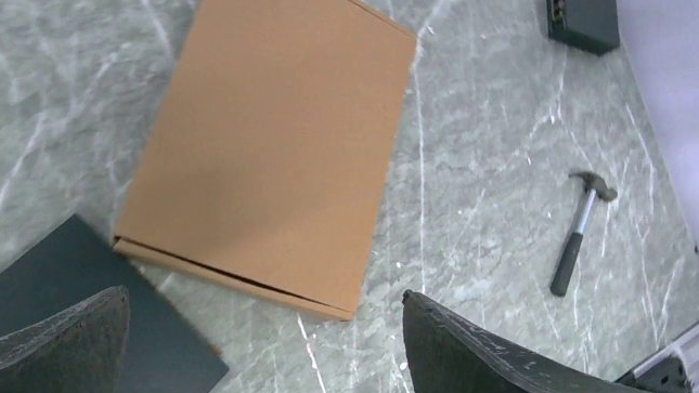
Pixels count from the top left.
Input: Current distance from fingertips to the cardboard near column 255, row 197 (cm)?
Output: 19.5 cm.
